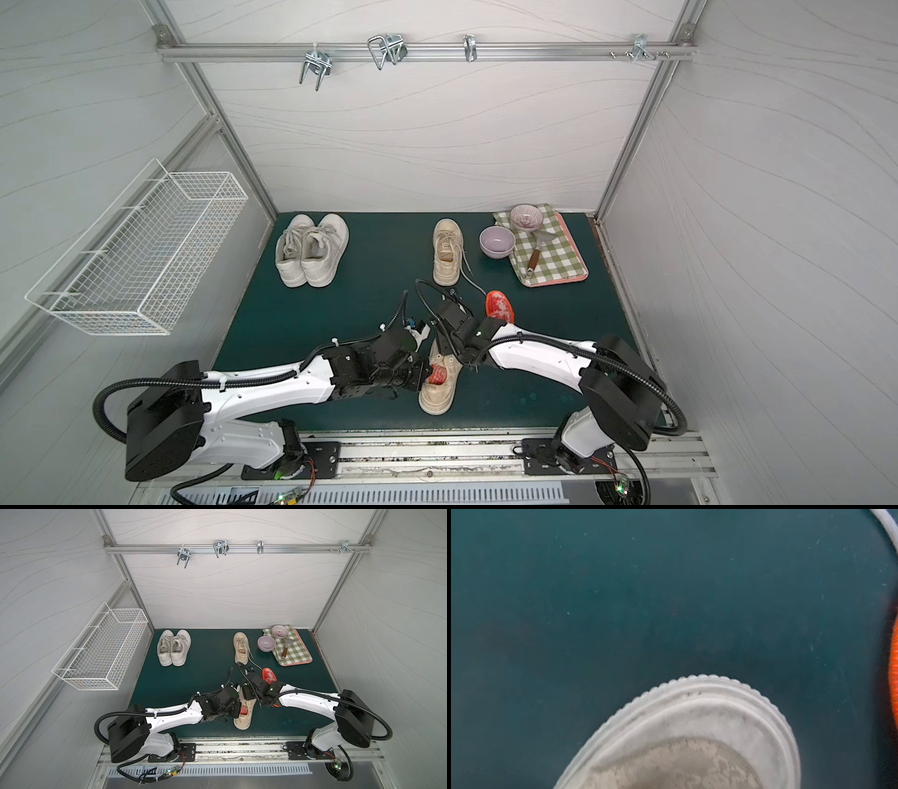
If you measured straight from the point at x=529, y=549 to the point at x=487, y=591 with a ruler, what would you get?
Approx. 3.6 cm
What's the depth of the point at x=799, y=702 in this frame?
Approx. 18.2 cm
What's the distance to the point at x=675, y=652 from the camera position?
Approx. 18.5 cm
